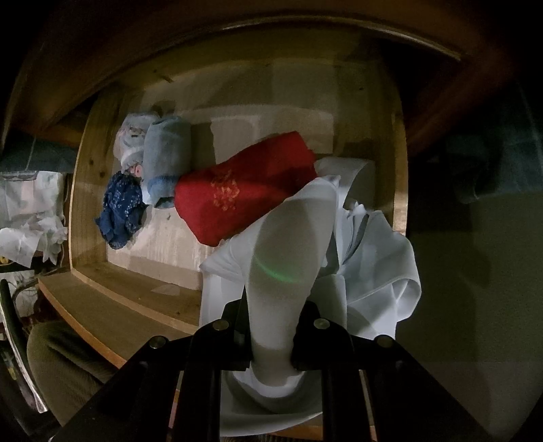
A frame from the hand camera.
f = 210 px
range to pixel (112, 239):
0.217 m.
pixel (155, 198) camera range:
0.191 m.
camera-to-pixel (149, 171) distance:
0.188 m.
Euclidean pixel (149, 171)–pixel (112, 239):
0.113 m.
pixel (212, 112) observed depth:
0.207 m.
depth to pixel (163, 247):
0.225 m.
